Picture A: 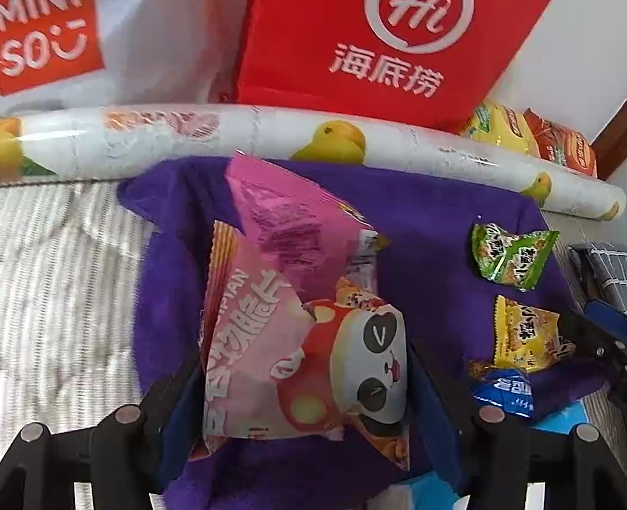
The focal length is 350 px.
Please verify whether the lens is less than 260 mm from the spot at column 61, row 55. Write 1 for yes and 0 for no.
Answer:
1
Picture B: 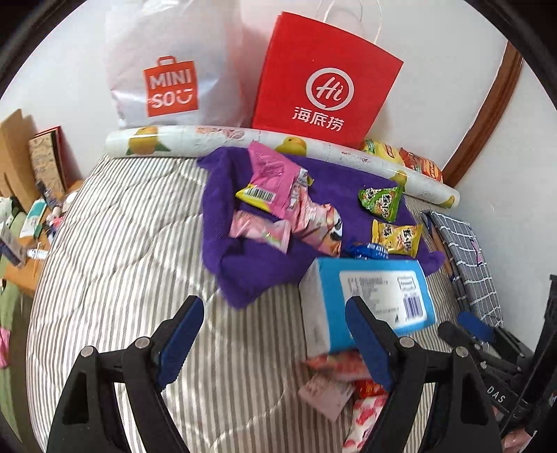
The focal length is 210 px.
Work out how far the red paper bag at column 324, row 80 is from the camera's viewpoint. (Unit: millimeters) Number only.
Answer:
271
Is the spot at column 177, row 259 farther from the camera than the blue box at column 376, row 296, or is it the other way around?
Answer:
spot at column 177, row 259
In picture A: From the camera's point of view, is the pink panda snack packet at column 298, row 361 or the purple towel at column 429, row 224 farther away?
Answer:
purple towel
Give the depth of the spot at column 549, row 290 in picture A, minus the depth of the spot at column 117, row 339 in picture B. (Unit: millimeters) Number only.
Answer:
123
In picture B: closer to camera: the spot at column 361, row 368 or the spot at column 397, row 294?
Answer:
spot at column 361, row 368
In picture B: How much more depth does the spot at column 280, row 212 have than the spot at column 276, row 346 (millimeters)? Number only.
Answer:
75
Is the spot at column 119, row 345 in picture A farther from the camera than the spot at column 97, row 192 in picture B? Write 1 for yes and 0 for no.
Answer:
0
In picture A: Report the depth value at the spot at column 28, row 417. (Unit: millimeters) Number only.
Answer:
133
